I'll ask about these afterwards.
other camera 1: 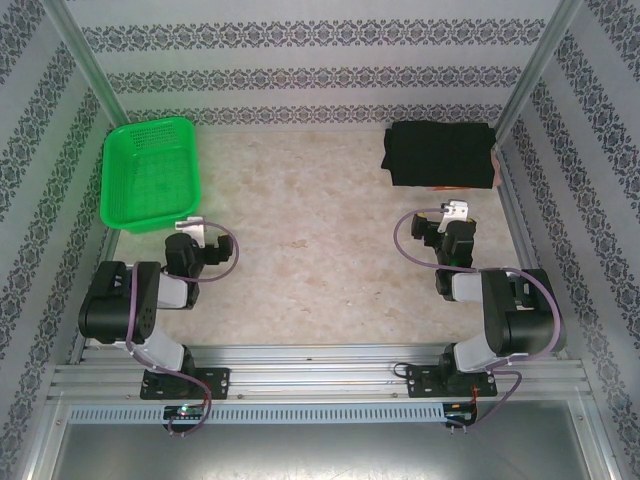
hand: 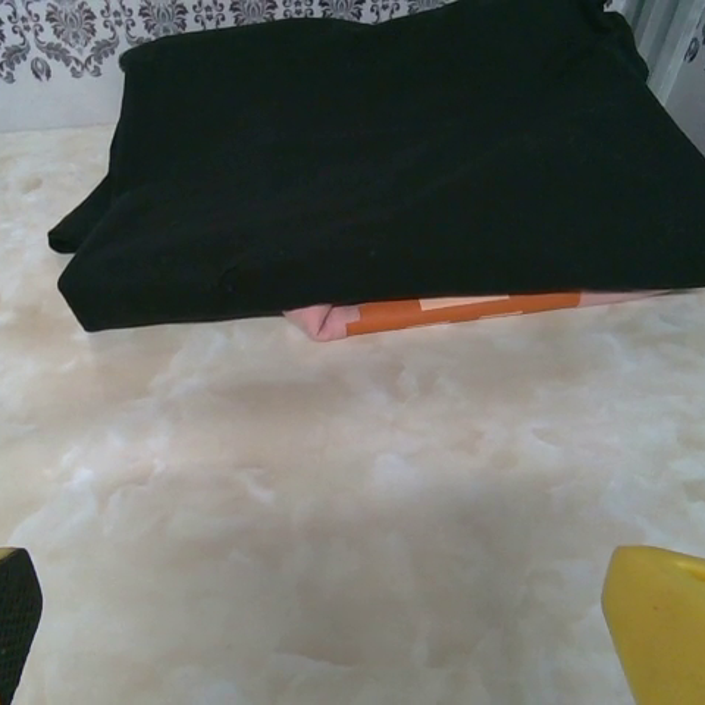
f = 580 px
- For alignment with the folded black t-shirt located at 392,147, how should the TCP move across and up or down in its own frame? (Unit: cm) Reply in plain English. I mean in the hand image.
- 3.8 cm to the right and 4.1 cm up to line up with the folded black t-shirt located at 392,147.
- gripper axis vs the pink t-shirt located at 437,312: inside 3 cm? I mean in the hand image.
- no
